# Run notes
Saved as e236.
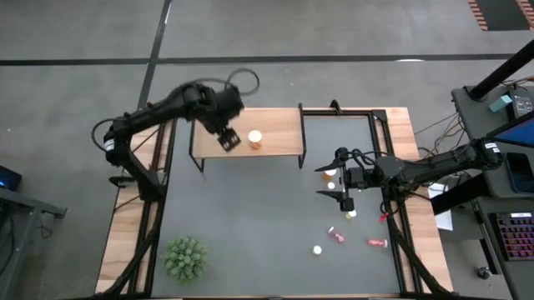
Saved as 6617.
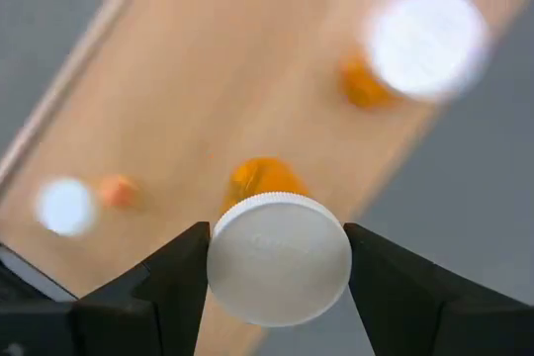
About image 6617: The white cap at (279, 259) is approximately 0.042 m in width.
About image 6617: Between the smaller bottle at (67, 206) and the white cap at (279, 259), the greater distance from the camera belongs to the smaller bottle.
